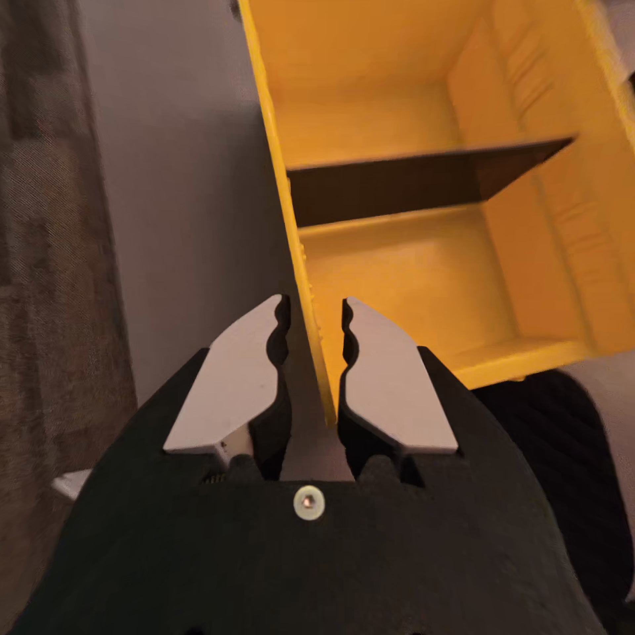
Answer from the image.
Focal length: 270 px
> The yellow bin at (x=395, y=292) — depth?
228 millimeters.
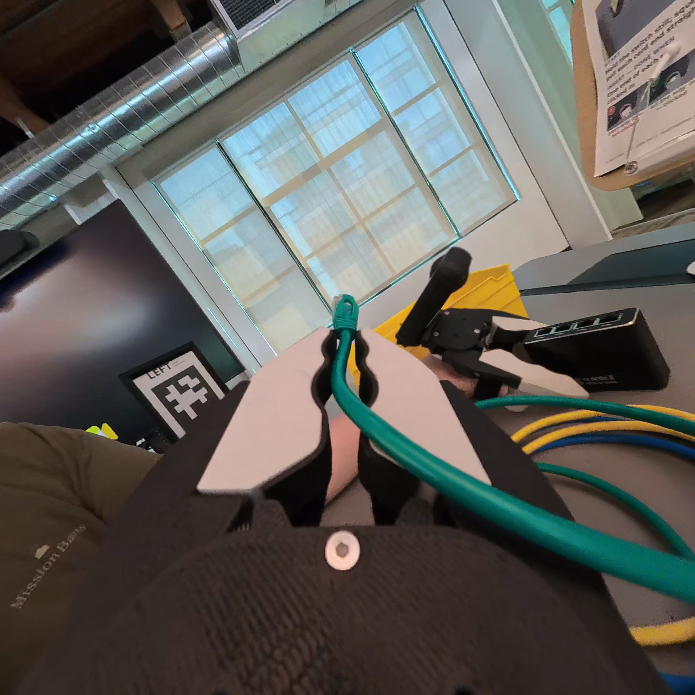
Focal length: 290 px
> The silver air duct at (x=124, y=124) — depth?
2011 millimeters.
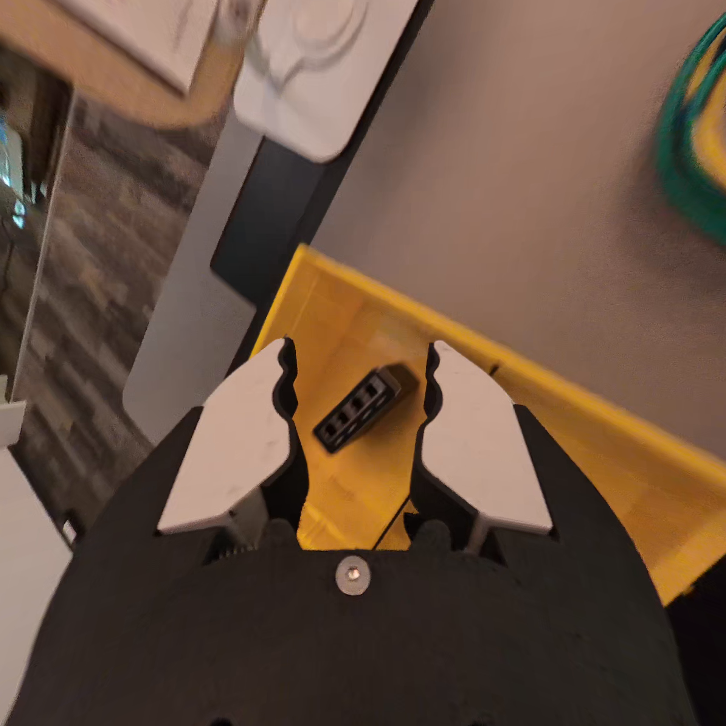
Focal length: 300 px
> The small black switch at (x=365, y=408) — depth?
231 millimeters.
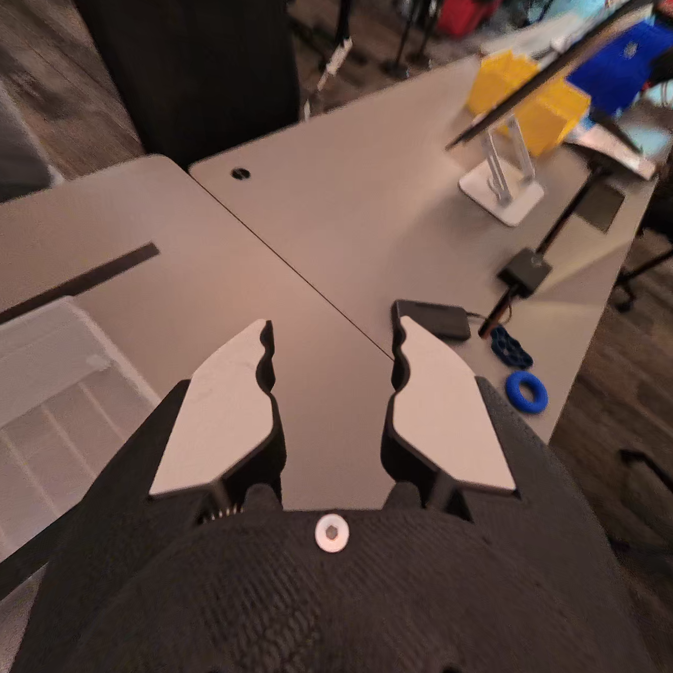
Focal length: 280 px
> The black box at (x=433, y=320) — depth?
457 millimeters.
